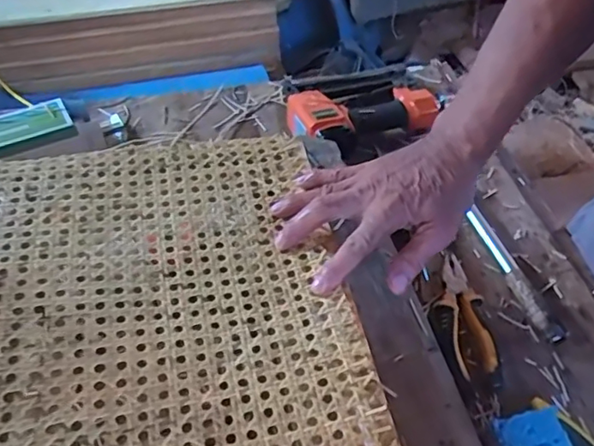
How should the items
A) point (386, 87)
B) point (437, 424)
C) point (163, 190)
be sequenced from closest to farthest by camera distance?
point (437, 424) < point (163, 190) < point (386, 87)

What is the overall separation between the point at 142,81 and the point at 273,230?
1.489 meters

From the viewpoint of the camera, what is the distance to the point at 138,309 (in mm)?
436

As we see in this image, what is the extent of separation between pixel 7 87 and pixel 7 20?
197mm

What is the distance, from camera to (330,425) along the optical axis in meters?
0.383

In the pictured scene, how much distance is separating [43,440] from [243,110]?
54.7 cm

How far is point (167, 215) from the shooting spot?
0.507 metres

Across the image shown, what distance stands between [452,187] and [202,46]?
1642 millimetres

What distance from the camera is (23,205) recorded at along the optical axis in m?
0.481

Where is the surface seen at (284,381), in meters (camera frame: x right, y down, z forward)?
(-0.009, 0.115, 0.408)

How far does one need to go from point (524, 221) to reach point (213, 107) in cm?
44.9

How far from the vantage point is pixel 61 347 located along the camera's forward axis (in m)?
0.401

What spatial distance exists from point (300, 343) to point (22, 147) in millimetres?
433

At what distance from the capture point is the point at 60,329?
0.410 metres

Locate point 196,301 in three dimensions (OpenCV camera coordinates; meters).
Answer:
(-0.080, 0.063, 0.450)

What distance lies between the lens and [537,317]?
56.1 centimetres

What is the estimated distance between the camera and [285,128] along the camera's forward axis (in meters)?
0.797

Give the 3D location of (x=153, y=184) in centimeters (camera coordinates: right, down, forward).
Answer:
(-13.3, -3.6, 52.5)

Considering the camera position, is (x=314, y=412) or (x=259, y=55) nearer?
(x=314, y=412)

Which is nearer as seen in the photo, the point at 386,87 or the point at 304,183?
the point at 304,183

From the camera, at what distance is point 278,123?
80.6 cm

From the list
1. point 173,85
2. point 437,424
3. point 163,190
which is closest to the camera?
point 437,424

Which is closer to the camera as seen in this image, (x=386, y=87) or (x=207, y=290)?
(x=207, y=290)
